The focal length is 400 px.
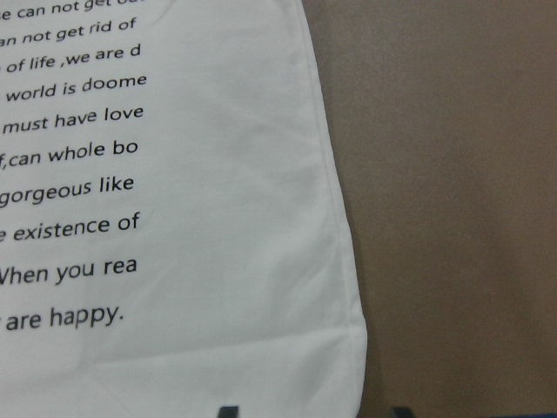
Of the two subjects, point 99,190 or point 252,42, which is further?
point 252,42

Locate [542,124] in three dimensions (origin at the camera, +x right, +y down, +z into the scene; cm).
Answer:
(13.9, -4.4, 21.2)

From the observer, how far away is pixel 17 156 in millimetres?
224

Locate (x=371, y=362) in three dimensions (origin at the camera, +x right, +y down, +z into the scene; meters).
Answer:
(0.040, 0.068, 0.178)

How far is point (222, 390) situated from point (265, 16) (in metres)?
0.214

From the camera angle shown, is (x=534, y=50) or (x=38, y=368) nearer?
(x=38, y=368)

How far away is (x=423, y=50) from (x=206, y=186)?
0.148 metres

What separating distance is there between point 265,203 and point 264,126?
0.149 feet

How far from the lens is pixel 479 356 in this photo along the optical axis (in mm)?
175

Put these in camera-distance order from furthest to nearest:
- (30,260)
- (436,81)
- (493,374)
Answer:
(436,81) > (30,260) > (493,374)

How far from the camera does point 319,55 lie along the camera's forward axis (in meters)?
0.239

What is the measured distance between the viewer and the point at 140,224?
8.11 inches

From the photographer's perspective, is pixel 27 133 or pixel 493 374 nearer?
pixel 493 374

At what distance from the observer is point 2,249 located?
0.206 m

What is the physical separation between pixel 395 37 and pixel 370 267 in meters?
0.140

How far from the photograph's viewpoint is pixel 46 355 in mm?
187

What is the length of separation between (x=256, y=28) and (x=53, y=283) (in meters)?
0.184

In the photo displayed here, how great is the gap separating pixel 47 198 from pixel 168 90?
89 millimetres

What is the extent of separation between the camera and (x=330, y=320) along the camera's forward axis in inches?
7.16

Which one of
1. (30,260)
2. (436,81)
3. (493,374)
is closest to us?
(493,374)

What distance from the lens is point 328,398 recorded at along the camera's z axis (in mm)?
171

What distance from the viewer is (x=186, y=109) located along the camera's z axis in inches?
9.04

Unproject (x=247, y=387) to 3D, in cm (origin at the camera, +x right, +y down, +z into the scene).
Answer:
(-1.4, 7.9, 17.6)
